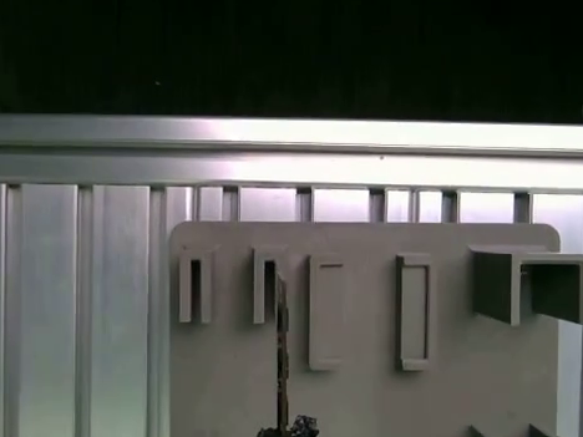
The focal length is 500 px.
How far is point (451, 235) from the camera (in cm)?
26.2
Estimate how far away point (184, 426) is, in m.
0.263
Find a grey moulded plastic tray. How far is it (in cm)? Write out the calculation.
Position in the image: (424, 334)
Edge pixels: (171, 372), (556, 374)
Size in pixels = sqrt((556 - 171)**2 + (374 - 372)**2) = 385 px
Real size ~ 20.6 cm
Distance from the camera = focal length * real size / size in pixels = 500 * 20.6 / 385 = 26.8 cm
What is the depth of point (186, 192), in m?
0.266
